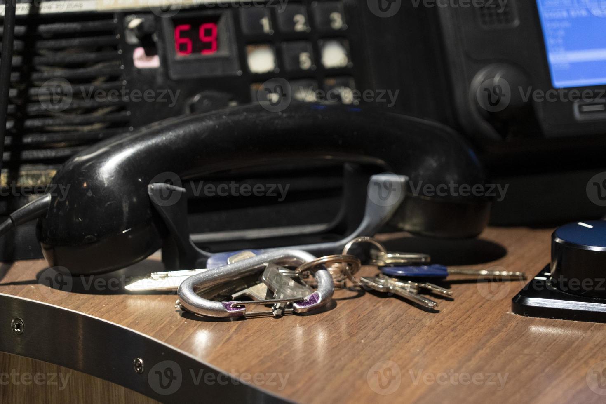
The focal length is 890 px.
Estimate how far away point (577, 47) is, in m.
0.48
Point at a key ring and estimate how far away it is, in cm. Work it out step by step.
Pixel: (338, 264)
Opposite edges: (297, 268), (359, 268)
Apparent size = 359 − 297 = 62 px
True size ≈ 2.7 cm
Distance = focal length × true size ÷ apparent size = 890 × 2.7 ÷ 62 = 38.8 cm
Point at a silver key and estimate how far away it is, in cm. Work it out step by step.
Pixel: (397, 291)
Opposite edges: (360, 278), (437, 305)
Apparent size = √((437 − 360)² + (305 − 278)²) = 82 px
True size ≈ 3.5 cm
Distance = focal length × true size ÷ apparent size = 890 × 3.5 ÷ 82 = 38.0 cm
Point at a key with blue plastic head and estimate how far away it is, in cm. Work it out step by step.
Pixel: (447, 272)
Opposite edges: (379, 268), (525, 275)
Apparent size = √((525 − 379)² + (275 − 268)²) = 146 px
True size ≈ 6.5 cm
Distance = focal length × true size ÷ apparent size = 890 × 6.5 ÷ 146 = 39.6 cm
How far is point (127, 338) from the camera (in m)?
0.34
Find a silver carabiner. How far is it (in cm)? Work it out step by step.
Pixel: (247, 270)
Opposite edges: (177, 293), (331, 277)
Apparent size = √((331 − 177)² + (293 − 277)²) = 155 px
True size ≈ 6.3 cm
Distance = focal length × true size ÷ apparent size = 890 × 6.3 ÷ 155 = 36.2 cm
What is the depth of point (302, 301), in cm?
35.7
